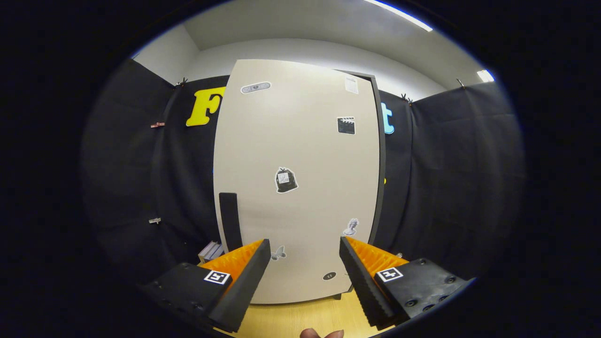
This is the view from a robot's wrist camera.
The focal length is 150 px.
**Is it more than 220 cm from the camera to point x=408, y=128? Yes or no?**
no

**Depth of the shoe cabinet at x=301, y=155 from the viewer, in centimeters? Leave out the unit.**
29.5

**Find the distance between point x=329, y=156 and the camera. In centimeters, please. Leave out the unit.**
30.8

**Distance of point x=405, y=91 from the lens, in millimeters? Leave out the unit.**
907

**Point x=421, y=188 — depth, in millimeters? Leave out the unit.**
861

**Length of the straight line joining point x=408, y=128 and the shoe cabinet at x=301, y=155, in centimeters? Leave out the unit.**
105.5

